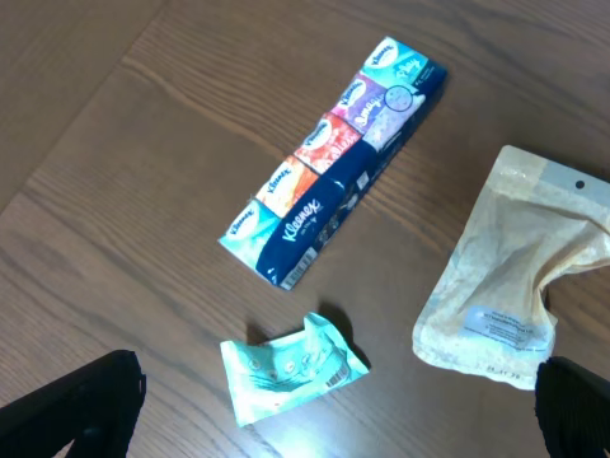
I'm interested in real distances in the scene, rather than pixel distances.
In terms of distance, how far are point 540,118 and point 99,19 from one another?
1.647ft

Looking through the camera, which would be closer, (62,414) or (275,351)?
(62,414)

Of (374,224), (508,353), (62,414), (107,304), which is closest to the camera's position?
(62,414)

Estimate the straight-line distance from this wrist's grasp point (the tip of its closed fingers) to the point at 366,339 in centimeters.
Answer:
31.8

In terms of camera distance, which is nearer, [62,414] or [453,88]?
[62,414]

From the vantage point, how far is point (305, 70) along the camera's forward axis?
0.481 metres

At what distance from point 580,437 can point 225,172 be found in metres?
0.430

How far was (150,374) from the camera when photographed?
432mm

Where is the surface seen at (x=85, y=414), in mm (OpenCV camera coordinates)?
(-41, 35, 80)

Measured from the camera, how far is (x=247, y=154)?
1.539ft

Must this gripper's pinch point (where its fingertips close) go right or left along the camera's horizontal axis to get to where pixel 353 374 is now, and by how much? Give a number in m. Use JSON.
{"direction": "right", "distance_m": 0.039}

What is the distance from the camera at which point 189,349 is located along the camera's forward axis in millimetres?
430

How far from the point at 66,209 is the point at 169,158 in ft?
0.435

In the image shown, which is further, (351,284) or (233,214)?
(233,214)

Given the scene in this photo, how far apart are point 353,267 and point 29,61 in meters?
0.400

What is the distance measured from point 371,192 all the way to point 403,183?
0.035 m

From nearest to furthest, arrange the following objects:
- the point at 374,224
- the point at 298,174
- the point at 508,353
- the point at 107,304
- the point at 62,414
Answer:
the point at 62,414, the point at 508,353, the point at 298,174, the point at 374,224, the point at 107,304

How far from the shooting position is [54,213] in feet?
1.629

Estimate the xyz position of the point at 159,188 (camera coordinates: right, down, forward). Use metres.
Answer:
(-0.163, -0.045, 0.479)

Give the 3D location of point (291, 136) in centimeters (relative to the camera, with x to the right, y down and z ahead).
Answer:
(-1.4, -10.3, 46.4)

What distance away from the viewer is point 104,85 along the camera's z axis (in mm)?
526

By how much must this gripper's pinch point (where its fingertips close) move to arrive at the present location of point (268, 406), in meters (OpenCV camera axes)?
(-0.039, 0.125, 0.277)

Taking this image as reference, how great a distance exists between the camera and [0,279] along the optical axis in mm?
489

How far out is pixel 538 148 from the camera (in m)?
0.411

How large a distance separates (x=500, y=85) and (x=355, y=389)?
0.354 m

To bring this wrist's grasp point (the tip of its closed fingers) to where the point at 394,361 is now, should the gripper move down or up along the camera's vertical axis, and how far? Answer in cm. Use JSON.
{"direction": "down", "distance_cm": 9.3}

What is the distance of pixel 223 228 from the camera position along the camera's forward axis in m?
0.454
